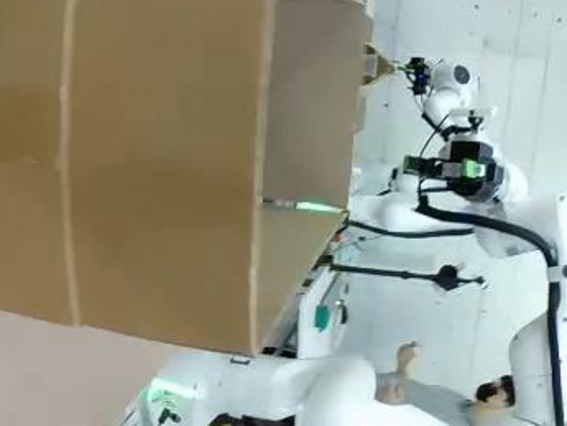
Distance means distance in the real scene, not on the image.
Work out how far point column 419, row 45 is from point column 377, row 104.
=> 0.37 m.
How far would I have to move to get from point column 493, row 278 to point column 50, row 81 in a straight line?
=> 3.02 m.
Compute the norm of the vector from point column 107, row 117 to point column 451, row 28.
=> 2.76 m.
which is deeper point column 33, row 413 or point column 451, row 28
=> Point column 451, row 28.
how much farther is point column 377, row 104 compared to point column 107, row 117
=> 2.64 m.
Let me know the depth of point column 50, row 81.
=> 0.33 m.
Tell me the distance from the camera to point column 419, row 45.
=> 2.85 m.
